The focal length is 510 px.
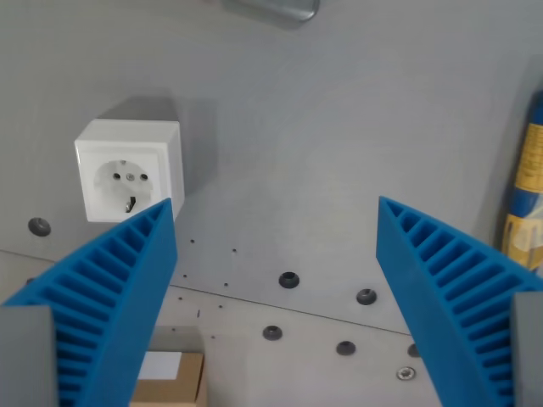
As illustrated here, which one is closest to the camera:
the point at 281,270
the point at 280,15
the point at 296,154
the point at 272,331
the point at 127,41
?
the point at 280,15

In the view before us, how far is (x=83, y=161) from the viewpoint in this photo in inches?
13.66

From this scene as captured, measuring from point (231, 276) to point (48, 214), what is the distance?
0.516 feet

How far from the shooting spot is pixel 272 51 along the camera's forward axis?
0.358 metres

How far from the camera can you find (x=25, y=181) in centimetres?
40.6

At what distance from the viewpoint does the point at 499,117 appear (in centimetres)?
37.8

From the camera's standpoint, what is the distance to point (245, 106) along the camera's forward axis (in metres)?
0.376

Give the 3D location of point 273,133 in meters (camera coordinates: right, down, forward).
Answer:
(-0.001, -0.057, 0.385)

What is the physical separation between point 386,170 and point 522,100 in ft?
0.350

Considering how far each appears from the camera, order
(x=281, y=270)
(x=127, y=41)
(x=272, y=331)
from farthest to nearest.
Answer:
(x=272, y=331) → (x=281, y=270) → (x=127, y=41)

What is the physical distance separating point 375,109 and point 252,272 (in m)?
0.171

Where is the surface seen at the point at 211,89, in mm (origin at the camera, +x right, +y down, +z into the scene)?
(-45, -86, 370)

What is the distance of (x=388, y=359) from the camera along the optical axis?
1.590 feet

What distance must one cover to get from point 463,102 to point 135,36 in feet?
0.775

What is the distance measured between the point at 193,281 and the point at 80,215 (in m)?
0.108

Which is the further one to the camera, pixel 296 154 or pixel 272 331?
pixel 272 331

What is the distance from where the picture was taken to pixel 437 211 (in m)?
0.414

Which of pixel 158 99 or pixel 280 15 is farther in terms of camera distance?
pixel 158 99

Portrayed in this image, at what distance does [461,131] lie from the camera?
383mm

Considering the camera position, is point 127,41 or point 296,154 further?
point 296,154

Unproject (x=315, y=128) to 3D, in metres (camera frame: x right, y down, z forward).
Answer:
(0.031, -0.060, 0.383)

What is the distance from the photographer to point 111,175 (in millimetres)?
364

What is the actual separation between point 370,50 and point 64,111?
0.736 ft
